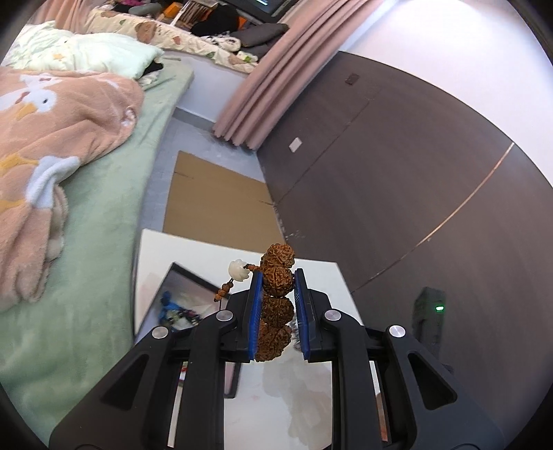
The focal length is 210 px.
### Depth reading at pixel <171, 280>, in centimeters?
about 21.4 cm

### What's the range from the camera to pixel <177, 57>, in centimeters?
about 100.6 cm

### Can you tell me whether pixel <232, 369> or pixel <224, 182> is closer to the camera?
pixel <232, 369>

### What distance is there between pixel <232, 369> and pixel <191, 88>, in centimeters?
about 171.0 cm

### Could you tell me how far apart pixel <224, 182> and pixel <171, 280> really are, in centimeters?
about 111.8 cm

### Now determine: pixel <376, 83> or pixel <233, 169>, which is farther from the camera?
pixel <233, 169>

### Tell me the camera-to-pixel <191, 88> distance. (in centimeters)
about 128.6 cm

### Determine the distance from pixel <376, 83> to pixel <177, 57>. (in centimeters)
about 129.6 cm

